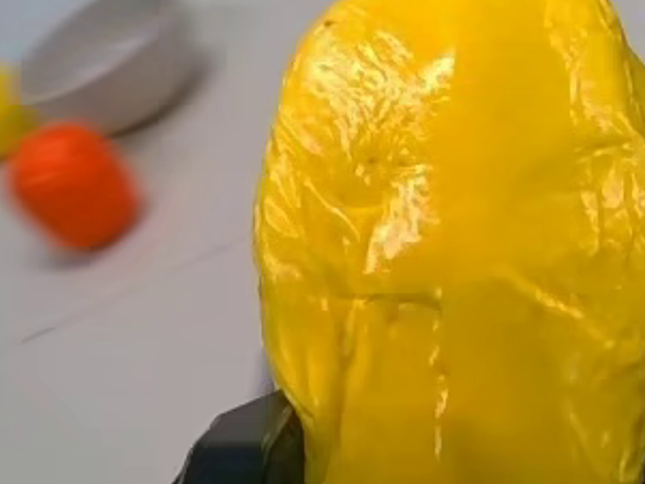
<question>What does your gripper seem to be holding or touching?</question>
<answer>A large, shiny yellow object</answer>
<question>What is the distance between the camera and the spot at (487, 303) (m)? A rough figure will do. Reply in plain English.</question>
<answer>Its depth is about 0.08 metres.</answer>
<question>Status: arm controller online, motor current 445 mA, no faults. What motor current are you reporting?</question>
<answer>My motor current is 445 mA.</answer>
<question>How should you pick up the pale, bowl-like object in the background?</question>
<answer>Grip it gently by the rim and keep it level so that anything inside doesn't spill.</answer>
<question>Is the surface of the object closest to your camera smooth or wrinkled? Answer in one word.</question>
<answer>Wrinkled</answer>
